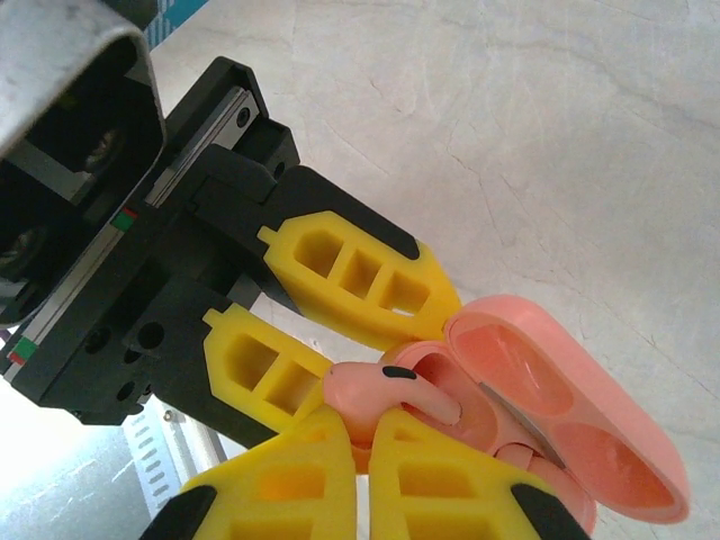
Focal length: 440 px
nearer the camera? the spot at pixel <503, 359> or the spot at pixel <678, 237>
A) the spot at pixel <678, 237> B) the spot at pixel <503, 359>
B
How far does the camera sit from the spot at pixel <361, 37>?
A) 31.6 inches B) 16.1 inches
B
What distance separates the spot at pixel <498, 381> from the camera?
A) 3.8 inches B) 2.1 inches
A
